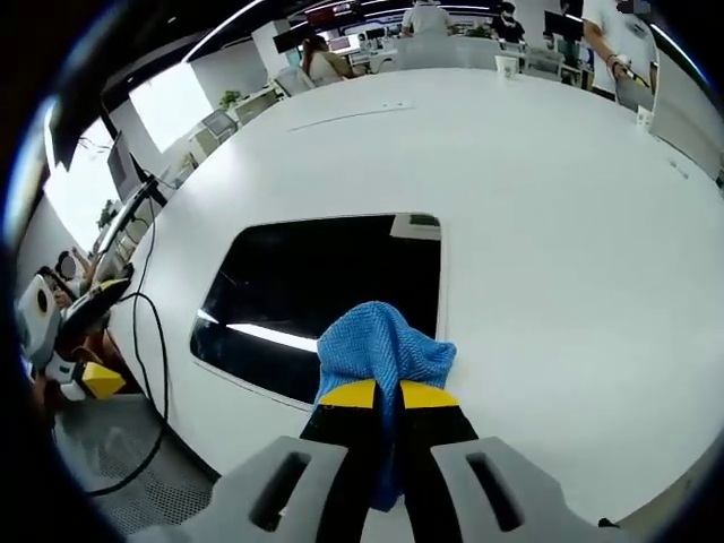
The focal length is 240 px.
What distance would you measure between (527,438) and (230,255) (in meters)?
0.32

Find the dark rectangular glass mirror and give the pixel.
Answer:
(328, 287)

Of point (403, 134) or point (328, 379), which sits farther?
point (403, 134)

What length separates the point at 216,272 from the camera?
23.6 centimetres

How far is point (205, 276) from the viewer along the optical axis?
0.784ft

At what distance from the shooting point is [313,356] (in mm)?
149

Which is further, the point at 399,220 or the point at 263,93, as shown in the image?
the point at 263,93

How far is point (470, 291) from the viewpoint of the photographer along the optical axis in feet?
0.51

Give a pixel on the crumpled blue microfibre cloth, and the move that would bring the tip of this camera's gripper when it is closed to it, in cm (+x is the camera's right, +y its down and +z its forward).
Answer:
(382, 351), offset (-0.7, -2.0, -2.1)

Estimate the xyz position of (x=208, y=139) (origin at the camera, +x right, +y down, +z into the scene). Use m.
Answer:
(-2.586, -2.129, 2.634)

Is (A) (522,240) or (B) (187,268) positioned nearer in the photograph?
(A) (522,240)

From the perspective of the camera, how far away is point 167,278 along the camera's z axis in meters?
0.27

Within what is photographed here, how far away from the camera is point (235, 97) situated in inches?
107.76

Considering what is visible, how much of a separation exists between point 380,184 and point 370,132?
0.564 feet

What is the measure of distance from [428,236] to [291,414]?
167 millimetres

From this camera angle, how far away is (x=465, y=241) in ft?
0.58

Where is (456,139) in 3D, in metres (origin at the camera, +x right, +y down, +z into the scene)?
(0.117, -0.188, 0.279)

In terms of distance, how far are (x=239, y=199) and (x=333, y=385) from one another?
33.7cm

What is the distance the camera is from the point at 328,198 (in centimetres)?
25.2
